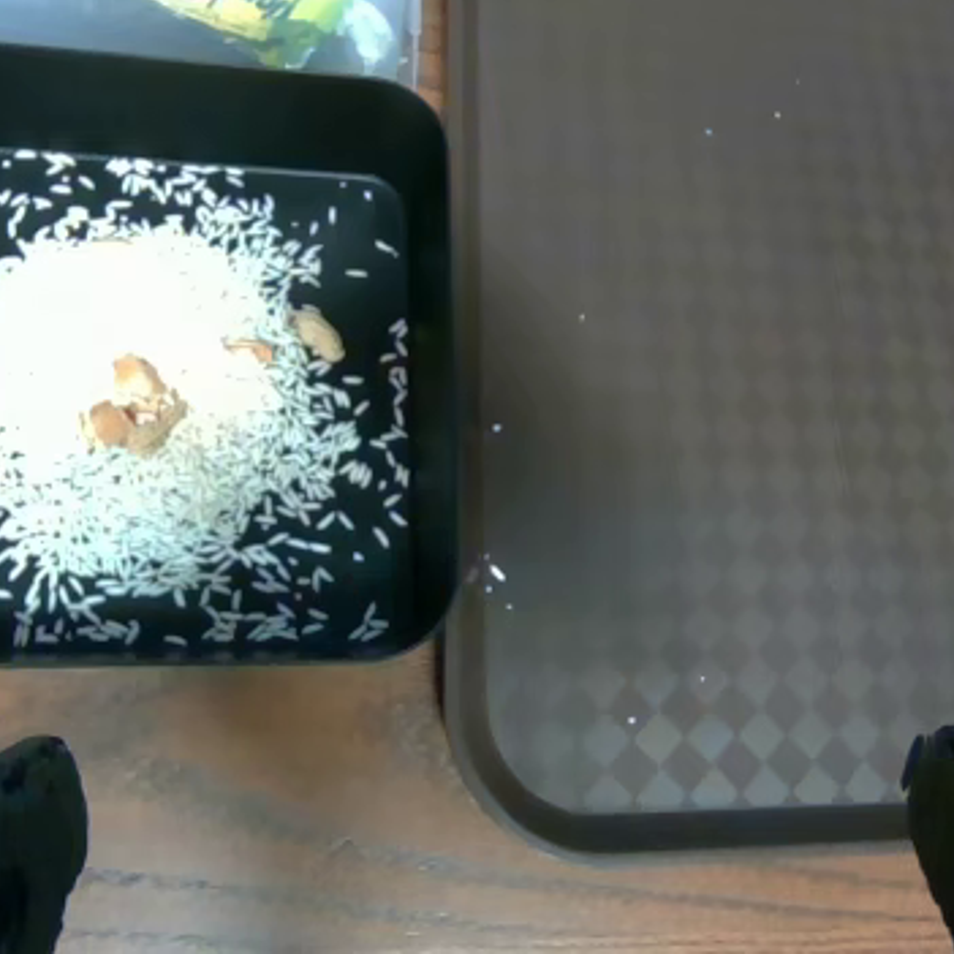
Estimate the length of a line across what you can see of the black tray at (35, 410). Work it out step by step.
Physical span ≈ 18.6 cm
Edges: (35, 52), (35, 661)
Apparent span = 661 - 52 = 609 px
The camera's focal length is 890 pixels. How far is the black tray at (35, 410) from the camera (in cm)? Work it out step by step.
Depth = focal length · physical span / apparent span = 890 · 18.6 / 609 = 27.2 cm
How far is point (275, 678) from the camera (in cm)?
27.0
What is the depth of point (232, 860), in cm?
25.4
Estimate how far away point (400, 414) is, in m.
0.298
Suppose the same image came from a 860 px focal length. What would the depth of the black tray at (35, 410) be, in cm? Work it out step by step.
Depth = focal length · physical span / apparent span = 860 · 18.6 / 609 = 26.3 cm
